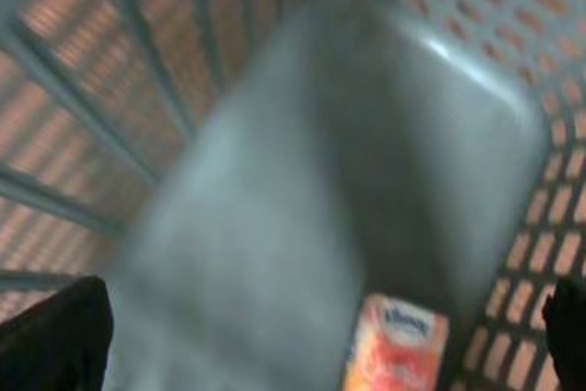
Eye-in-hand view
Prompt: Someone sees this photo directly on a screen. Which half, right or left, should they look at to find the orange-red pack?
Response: Right

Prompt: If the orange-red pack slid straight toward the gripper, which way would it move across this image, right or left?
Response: Left

